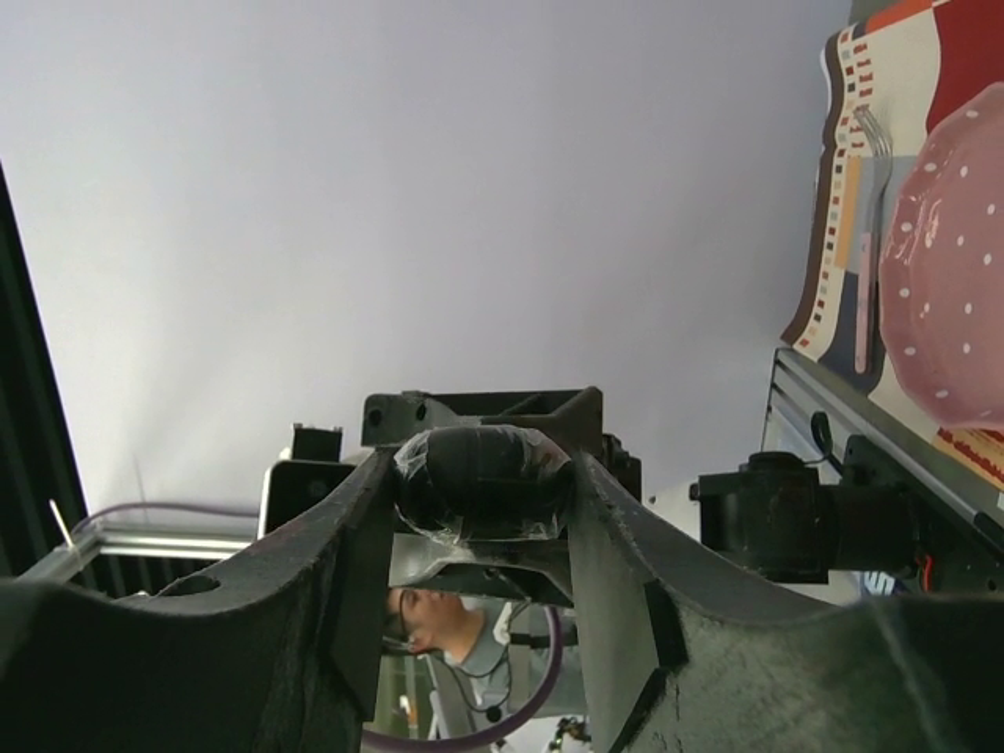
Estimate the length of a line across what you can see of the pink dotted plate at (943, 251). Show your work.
Physical size ~ 18.8 cm
Edges: (941, 124), (941, 422)
Size in the image = 422 - 124 = 298 px
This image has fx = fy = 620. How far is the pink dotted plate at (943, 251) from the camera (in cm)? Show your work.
Depth = focal length * physical size / size in the image = 620 * 18.8 / 298 = 39.1 cm
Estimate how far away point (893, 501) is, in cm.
42.6
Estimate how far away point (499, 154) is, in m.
0.66
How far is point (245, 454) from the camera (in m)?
0.81
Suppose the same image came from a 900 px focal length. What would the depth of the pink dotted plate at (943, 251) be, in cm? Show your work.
Depth = focal length * physical size / size in the image = 900 * 18.8 / 298 = 56.8 cm
